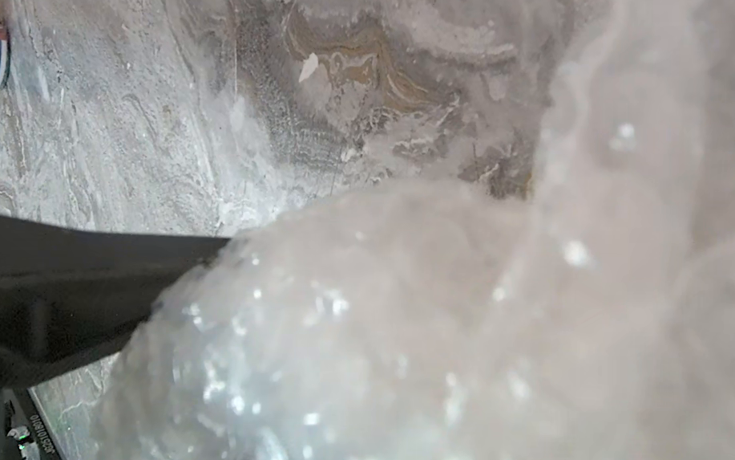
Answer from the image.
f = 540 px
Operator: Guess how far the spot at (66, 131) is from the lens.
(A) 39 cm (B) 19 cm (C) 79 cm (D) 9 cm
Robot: (A)
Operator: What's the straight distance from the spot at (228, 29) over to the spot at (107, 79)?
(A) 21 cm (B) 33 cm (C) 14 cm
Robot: (C)
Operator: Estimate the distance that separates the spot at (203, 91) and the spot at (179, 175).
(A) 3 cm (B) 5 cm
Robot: (B)
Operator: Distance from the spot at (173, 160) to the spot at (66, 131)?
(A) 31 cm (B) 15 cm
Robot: (B)
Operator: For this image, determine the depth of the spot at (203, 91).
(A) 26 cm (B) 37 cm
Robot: (A)
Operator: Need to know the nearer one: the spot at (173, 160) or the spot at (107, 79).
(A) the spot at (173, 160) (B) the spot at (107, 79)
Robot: (A)
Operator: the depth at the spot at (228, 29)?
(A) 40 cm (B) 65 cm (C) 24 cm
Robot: (C)
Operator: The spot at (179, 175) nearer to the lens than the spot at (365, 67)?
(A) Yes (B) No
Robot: (B)
